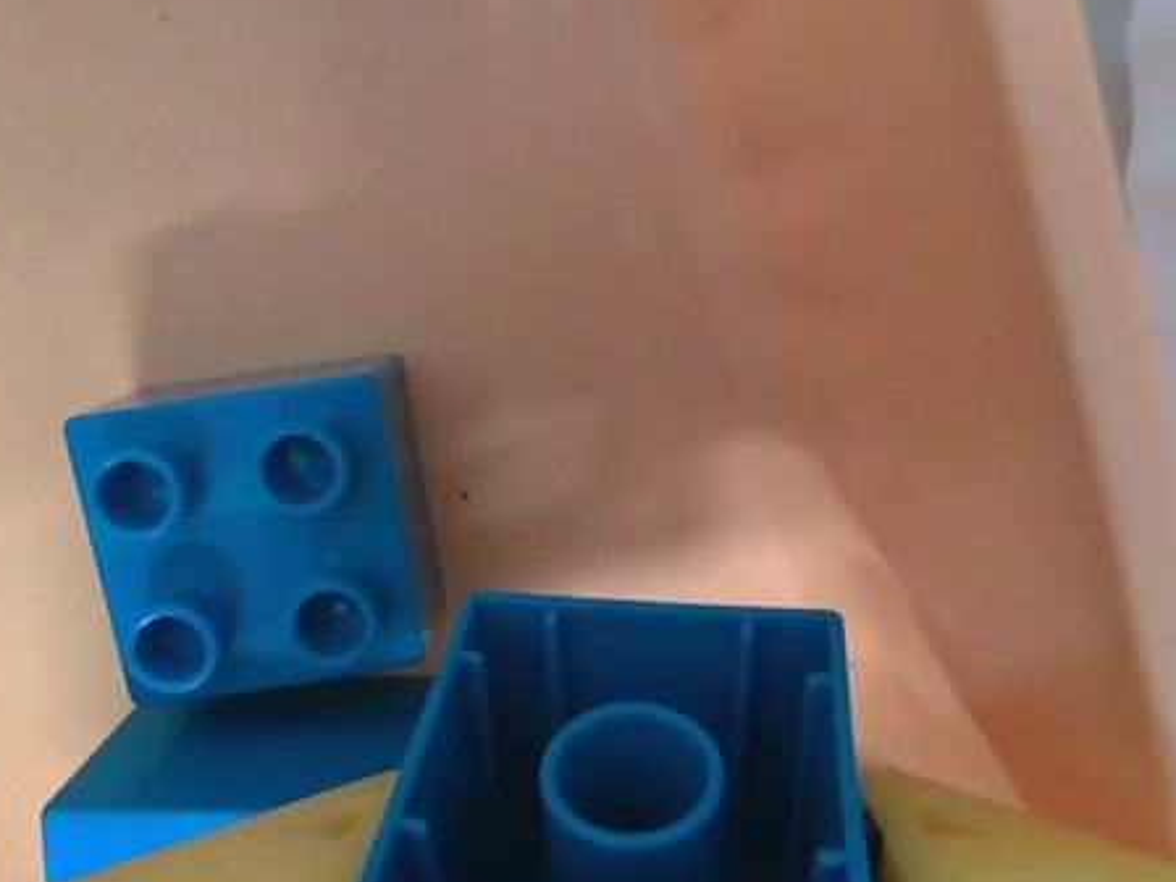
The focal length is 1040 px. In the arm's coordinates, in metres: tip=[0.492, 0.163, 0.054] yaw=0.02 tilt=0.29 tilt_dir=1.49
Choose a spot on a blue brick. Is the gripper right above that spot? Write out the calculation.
Blue brick: at (612, 801)
Spot straight below the gripper: (642, 821)
Error right in the image ≈ -0.003 m
Error up in the image ≈ 0.004 m
Image right, in the arm's axes = (cos(yaw), sin(yaw)) = (cos(0.02), sin(0.02)) = (1.000, 0.020)
Image up, in the arm's axes = (-sin(yaw), cos(yaw)) = (-0.020, 1.000)
Move = error right × image right + error up × image up = -0.003 × (1.000, 0.020) + 0.004 × (-0.020, 1.000) = (-0.003, 0.004) m
Goal = tip + move = (0.492, 0.163) + (-0.003, 0.004) = (0.489, 0.167) m
Length of the move = √((-0.003)² + 0.004²) = 0.005 m
Lined up (within 0.02 m)? 0.005 < 0.02, so yes
